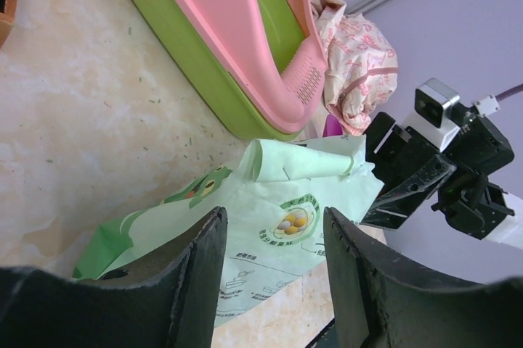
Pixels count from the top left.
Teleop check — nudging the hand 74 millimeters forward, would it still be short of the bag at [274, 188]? no
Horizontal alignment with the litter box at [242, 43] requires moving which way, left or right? left
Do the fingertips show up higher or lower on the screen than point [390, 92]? lower
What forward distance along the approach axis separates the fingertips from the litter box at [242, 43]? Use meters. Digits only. 0.268
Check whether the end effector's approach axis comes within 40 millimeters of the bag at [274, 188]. yes
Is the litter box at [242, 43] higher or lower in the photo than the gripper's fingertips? higher
